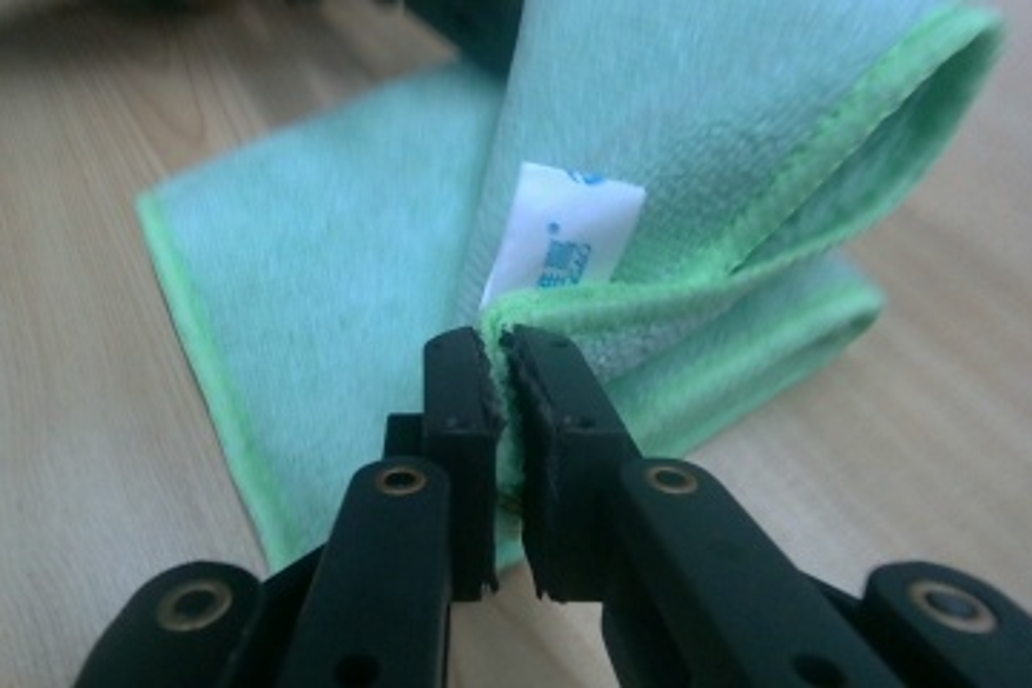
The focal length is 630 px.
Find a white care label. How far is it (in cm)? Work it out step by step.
Pixel: (574, 213)
Edges: (505, 229), (618, 263)
Apparent size = sqrt((618 - 505)**2 + (263 - 229)**2) = 118 px
Physical size ~ 2.0 cm
Distance = focal length * physical size / apparent size = 630 * 2.0 / 118 = 10.7 cm
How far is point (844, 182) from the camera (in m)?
0.10
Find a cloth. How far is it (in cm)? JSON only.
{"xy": [772, 107], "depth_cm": 9.5}
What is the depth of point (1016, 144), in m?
0.15
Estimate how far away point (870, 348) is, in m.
0.13
